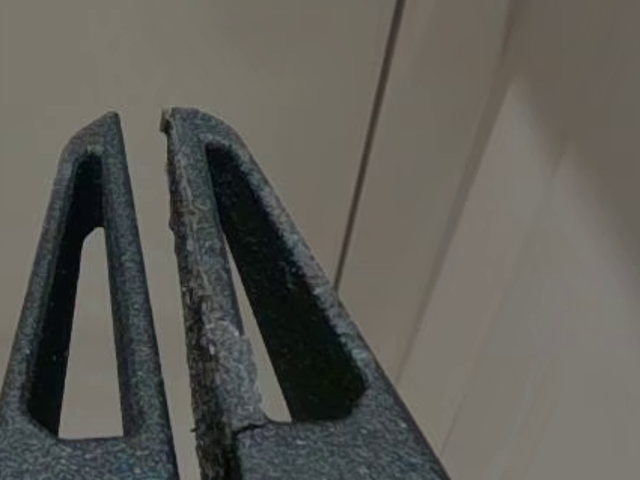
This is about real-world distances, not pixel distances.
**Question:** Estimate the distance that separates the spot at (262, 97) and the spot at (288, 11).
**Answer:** Approximately 1.8 inches.

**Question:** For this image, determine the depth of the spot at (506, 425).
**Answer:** Approximately 17.8 inches.

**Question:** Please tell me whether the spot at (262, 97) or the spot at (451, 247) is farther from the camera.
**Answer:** The more distant is the spot at (451, 247).

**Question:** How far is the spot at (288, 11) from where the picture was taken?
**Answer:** Its depth is about 16.0 inches.

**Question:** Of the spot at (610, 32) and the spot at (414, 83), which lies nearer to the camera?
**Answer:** The spot at (610, 32) is the nearer one.

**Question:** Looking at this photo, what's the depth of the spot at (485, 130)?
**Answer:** 18.1 inches.

